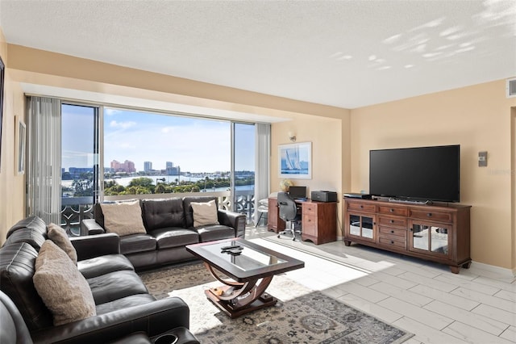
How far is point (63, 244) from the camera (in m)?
2.543
